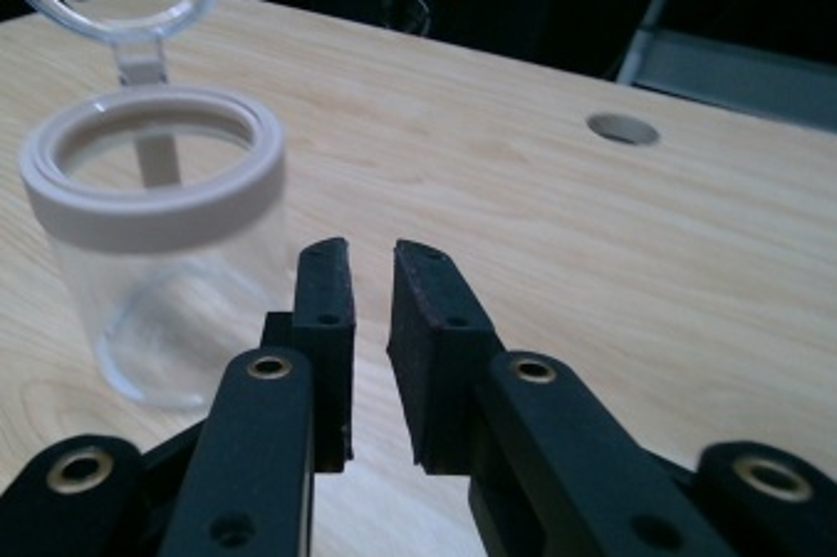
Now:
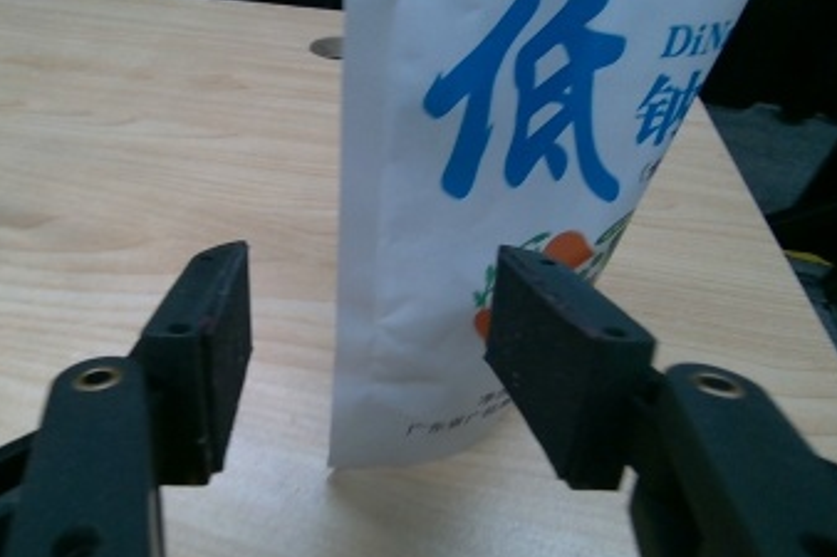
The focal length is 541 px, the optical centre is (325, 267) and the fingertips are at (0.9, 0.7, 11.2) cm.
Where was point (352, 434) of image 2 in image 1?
out of view
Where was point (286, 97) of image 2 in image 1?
[572, 181]
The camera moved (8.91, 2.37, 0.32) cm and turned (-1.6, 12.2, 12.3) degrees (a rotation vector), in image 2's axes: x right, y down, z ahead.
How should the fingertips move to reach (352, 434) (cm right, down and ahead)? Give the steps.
Same point in image 1: out of view, so can't triangulate
Depth by eye ≈ 14.6 cm
Right of the camera = (x − centre x) × depth ÷ focal length = (352 − 325) × 14.6 ÷ 541 = 0.7 cm
Down from the camera = (y − centre y) × depth ÷ focal length = (434 − 267) × 14.6 ÷ 541 = 4.5 cm
Offset = (right, down, depth) − fingertips = (0.7, 4.5, 14.6) − (0.9, 0.7, 11.2) = (-0.2, 3.8, 3.4) cm
Between the fingers? no
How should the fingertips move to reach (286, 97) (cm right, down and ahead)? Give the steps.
Same point in image 1: (572, 181)
Lens distortion: small
Without the rotation = (572, 181) rotated by (1.6, -12.2, -12.3) degrees = (422, 136)
Disparity in x = 422 − 286 = 136 px
Pixels from centre = 422 − 325 = 97 px
Depth = (focal length × move right − pixels from centre × move ahead) ÷ disparity = (541 × 8.91 − 97 × 0.32) ÷ 136 = (4820.31 − 31.04) ÷ 136 = 4789.27 ÷ 136 = 35.2 cm
Right of the camera = (x − centre x) × depth ÷ focal length = (286 − 325) × 35.2 ÷ 541 = -2.5 cm
Down from the camera = (y − centre y) × depth ÷ focal length = (97 − 267) × 35.2 ÷ 541 = -11.1 cm
Offset = (right, down, depth) − fingertips = (-2.5, -11.1, 35.2) − (0.9, 0.7, 11.2) = (-3.4, -11.8, 24.0) cm
Between the fingers? no
